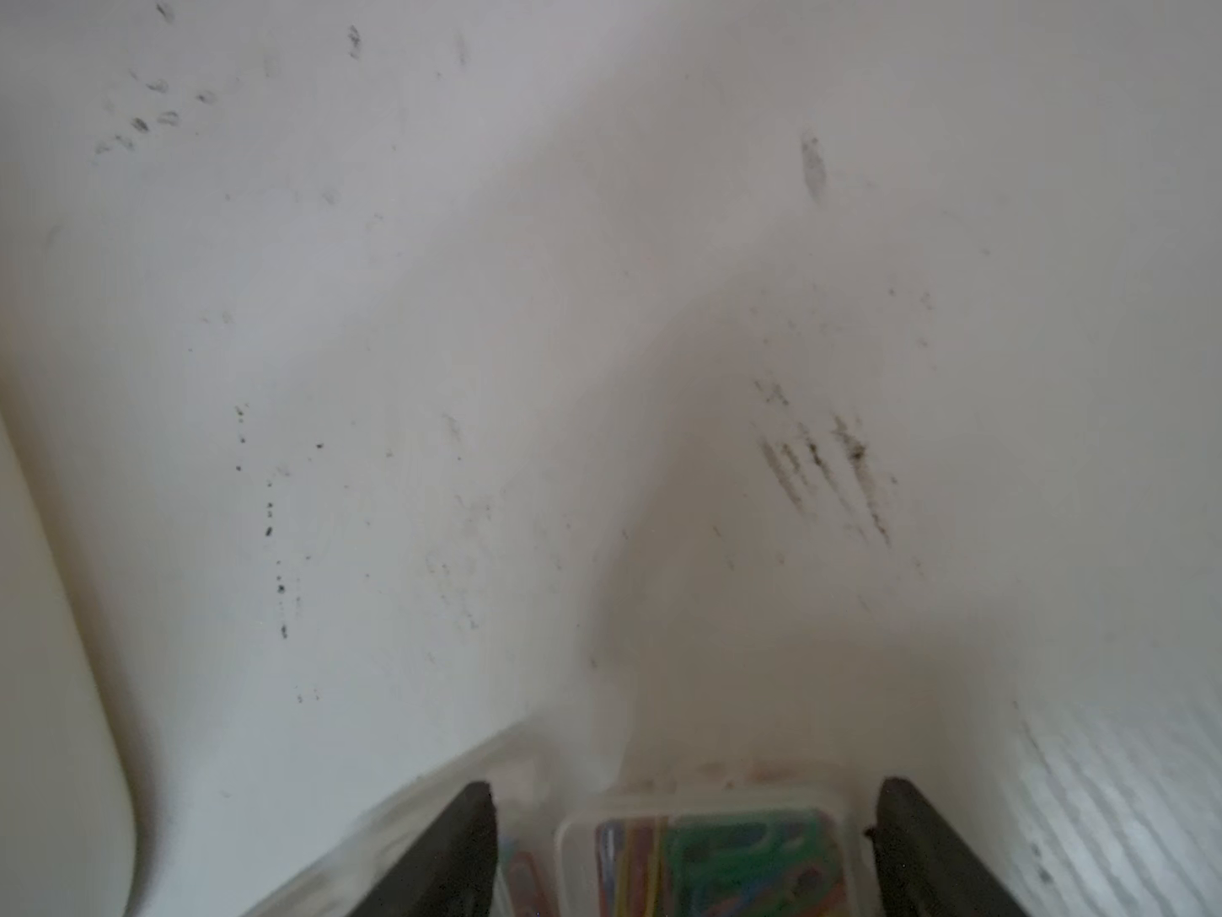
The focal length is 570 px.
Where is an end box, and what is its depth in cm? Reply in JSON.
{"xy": [710, 875], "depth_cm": 9.8}
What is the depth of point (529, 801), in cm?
12.5
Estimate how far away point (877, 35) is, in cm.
11.9
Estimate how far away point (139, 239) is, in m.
0.185
